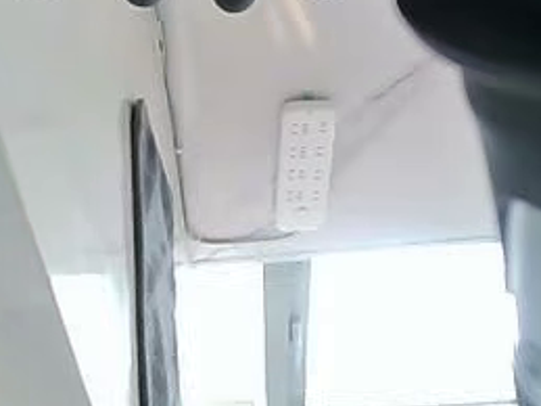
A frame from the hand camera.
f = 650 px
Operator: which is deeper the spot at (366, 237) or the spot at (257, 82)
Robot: the spot at (366, 237)
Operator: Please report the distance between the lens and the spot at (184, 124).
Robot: 832 mm
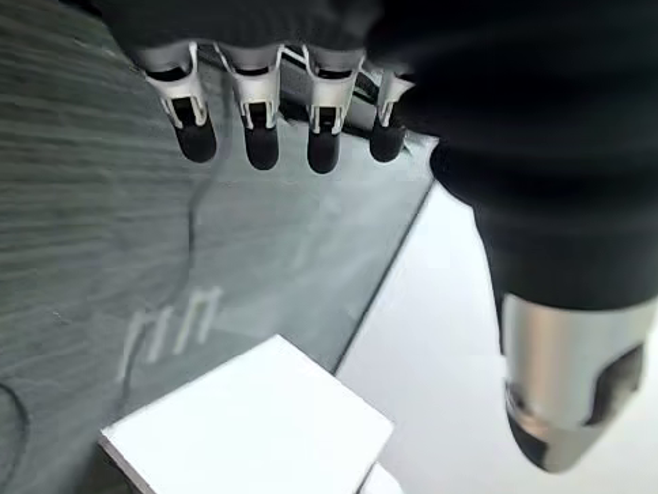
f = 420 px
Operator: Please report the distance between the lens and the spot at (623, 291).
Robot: 63 mm
